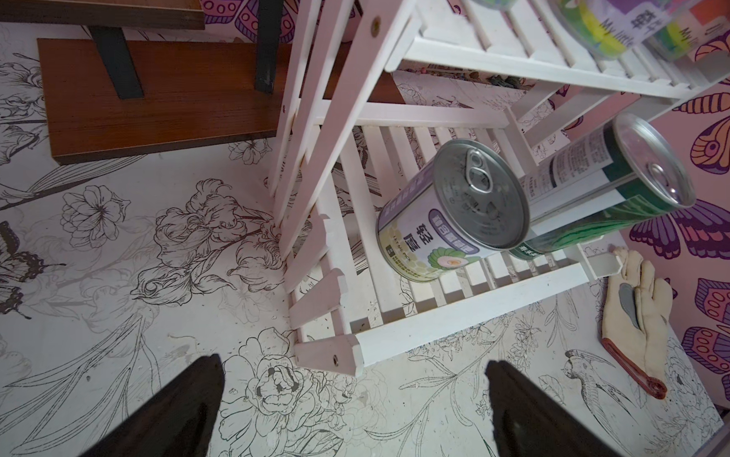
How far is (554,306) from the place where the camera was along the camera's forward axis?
47.2 cm

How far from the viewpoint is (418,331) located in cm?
20.8

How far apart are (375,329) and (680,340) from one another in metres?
0.78

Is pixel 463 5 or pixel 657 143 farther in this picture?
pixel 657 143

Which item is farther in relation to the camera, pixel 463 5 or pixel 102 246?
pixel 102 246

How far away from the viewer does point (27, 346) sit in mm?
223

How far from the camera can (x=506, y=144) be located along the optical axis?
344mm

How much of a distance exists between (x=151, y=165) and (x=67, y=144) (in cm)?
7.1

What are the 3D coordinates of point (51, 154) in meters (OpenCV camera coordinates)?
(-0.321, -0.071, 0.271)

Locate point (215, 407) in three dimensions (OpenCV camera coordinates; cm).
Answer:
(-5.3, 5.9, 10.0)

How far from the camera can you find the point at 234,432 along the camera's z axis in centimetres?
25.9

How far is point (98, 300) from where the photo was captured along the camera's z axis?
0.820 ft

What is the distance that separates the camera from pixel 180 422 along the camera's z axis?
7.7 centimetres

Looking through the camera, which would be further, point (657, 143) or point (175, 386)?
point (657, 143)

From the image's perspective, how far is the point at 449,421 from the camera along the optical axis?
0.34m

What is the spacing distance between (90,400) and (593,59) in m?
0.42

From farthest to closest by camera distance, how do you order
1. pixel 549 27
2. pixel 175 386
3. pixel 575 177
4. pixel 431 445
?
pixel 431 445 > pixel 575 177 > pixel 549 27 > pixel 175 386

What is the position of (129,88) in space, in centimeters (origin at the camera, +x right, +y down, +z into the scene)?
(-26.1, -14.6, 29.3)

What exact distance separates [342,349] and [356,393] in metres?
0.17

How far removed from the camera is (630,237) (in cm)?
66.1

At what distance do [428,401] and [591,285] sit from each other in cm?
39.6

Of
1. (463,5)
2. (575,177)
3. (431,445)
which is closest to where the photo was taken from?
(463,5)

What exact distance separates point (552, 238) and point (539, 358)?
0.26 metres
